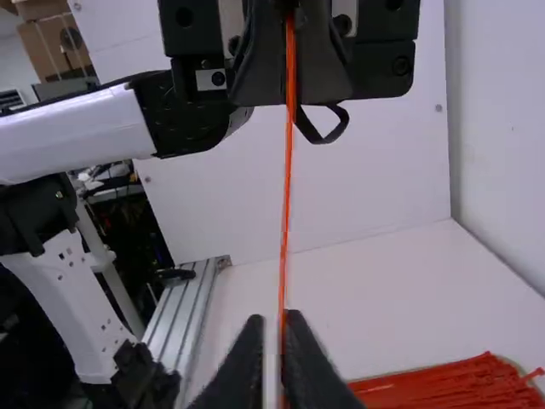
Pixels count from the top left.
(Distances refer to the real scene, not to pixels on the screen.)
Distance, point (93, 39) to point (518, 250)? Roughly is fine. ~99 cm
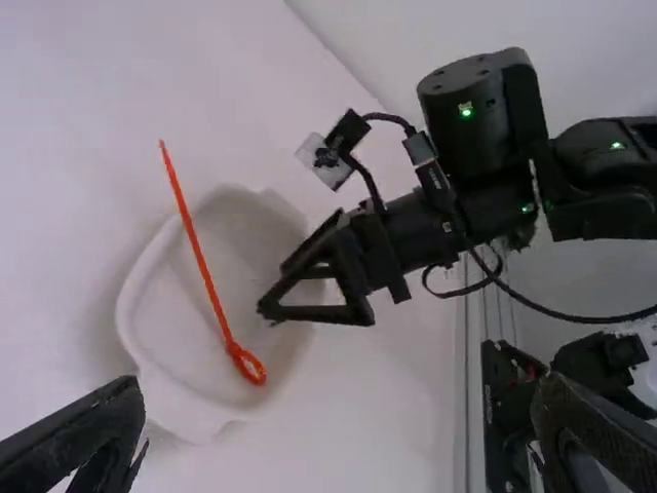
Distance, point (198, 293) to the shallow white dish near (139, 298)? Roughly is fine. ~5 cm
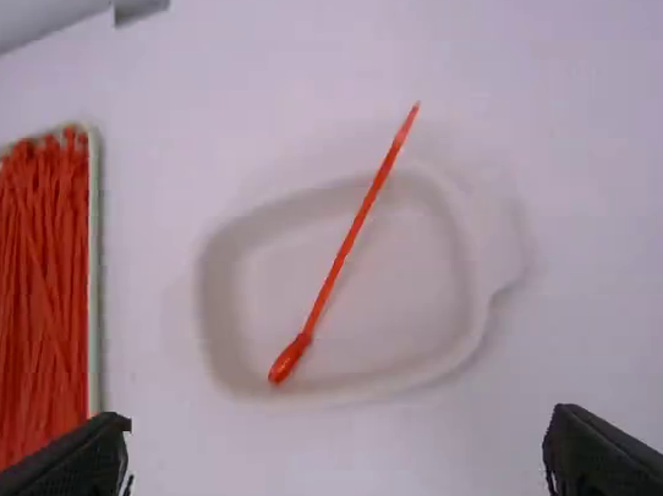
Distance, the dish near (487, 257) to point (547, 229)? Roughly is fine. ~6 cm
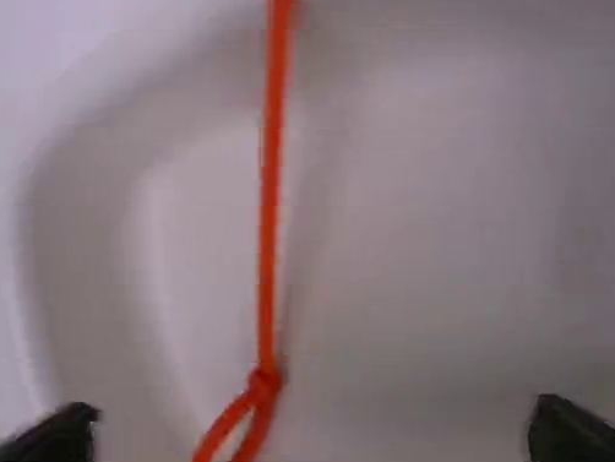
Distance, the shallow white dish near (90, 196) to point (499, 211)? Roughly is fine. ~13 cm
